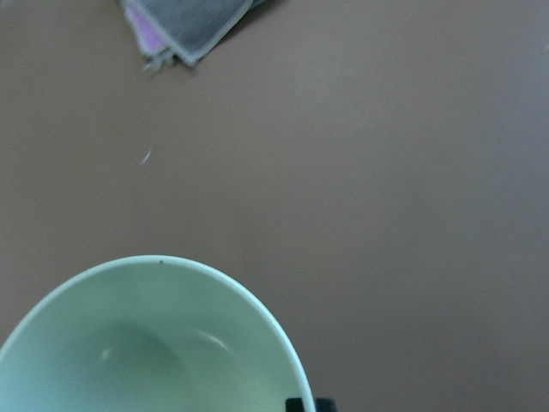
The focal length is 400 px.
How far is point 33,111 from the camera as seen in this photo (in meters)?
0.341

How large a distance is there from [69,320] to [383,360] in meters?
0.160

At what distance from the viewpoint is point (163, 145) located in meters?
0.298

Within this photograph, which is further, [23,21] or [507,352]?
[23,21]

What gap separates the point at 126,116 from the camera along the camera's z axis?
1.033 feet

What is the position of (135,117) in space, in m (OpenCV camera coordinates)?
(-0.110, -0.069, 0.312)

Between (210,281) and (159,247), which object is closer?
(210,281)

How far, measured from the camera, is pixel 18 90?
35.3 cm

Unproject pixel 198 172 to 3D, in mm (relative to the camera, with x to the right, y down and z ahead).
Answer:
(-55, -23, 284)

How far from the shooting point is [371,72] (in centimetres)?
27.5

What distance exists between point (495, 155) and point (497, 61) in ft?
0.218

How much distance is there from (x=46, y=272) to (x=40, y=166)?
0.090 m

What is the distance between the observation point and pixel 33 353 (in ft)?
0.538

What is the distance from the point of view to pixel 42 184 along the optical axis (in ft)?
1.031

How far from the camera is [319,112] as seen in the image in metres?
0.275

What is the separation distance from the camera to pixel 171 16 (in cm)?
32.5

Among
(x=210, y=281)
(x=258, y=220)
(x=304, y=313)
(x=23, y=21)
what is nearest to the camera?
(x=210, y=281)

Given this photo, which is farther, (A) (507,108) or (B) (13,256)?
(B) (13,256)

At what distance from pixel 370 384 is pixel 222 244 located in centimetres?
12.2

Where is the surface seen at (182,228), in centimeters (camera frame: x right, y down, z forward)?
(-6.4, 1.7, 27.3)

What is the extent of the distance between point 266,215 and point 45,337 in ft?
0.460

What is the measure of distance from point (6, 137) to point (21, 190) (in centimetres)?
5.7

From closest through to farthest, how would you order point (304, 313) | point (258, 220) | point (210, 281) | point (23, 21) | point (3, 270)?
1. point (210, 281)
2. point (304, 313)
3. point (258, 220)
4. point (3, 270)
5. point (23, 21)
